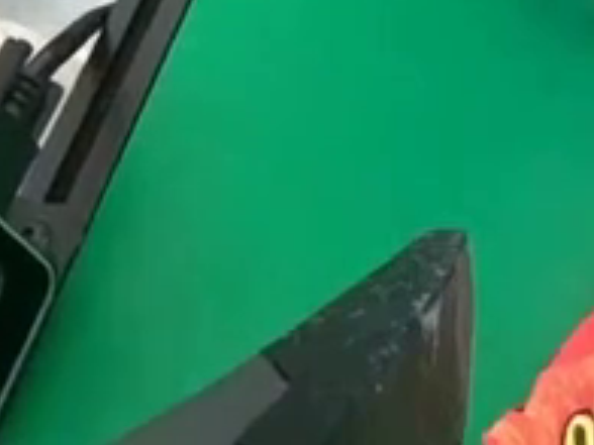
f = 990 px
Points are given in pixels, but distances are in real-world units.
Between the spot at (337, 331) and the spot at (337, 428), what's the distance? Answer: about 1.6cm
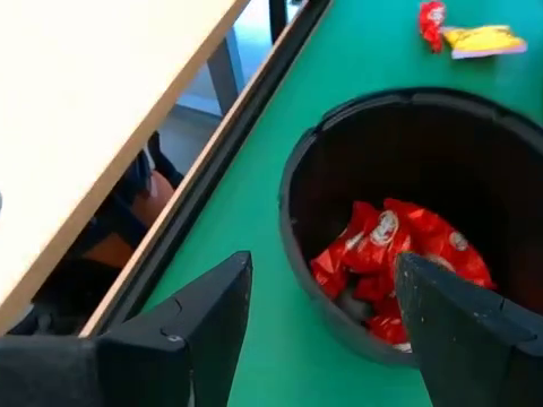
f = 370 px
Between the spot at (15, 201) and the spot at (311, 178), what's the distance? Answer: about 30.0cm
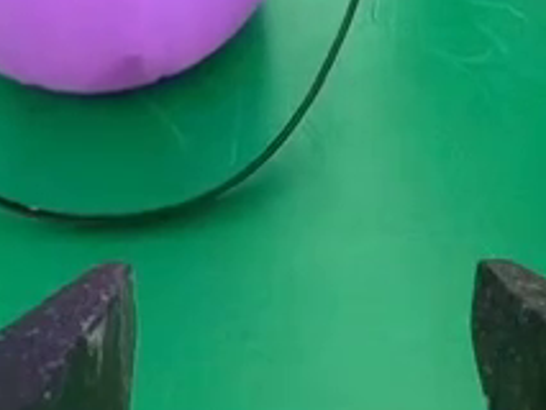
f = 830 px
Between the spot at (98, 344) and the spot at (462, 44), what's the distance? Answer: about 30.5cm
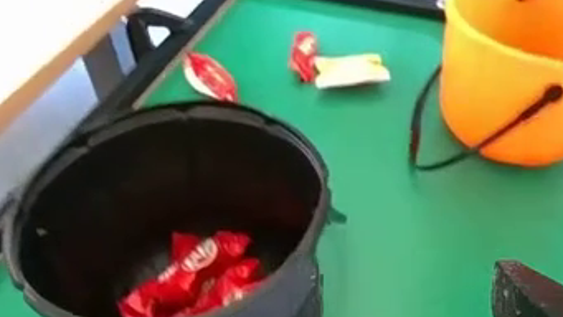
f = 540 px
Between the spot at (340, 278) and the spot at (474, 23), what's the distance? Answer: about 29.0cm
